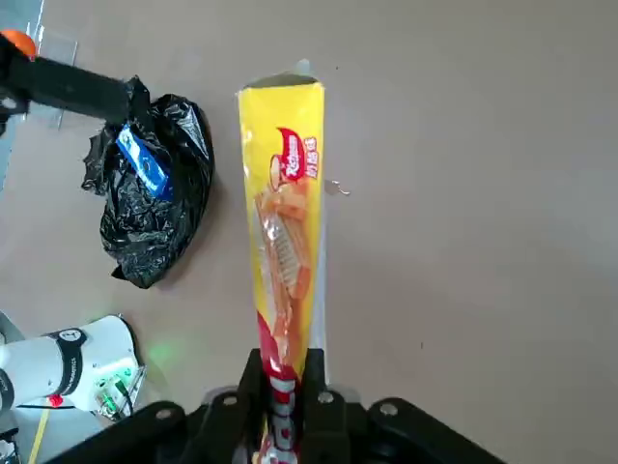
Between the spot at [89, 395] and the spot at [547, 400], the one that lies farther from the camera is the spot at [89, 395].
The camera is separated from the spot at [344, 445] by 3.2 inches.
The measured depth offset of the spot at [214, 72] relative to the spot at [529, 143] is 9.7 inches.
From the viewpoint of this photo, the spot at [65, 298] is 37.4 inches away.
